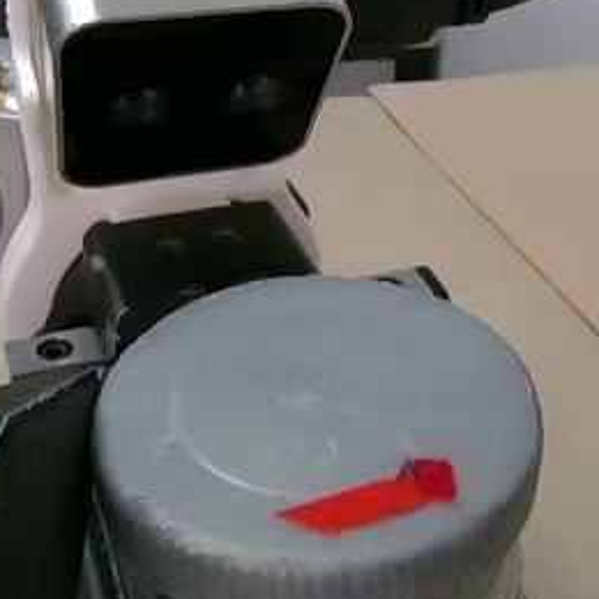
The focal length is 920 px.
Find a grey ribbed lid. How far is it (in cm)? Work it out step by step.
Pixel: (321, 434)
Endpoints: (97, 455), (540, 455)
Size in pixels = 540 - 97 = 443 px
Actual size ≈ 4.3 cm
Depth = focal length × actual size / size in pixels = 920 × 4.3 / 443 = 8.9 cm
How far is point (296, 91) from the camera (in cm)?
14.3
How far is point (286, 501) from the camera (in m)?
0.083
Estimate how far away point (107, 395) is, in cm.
9.7
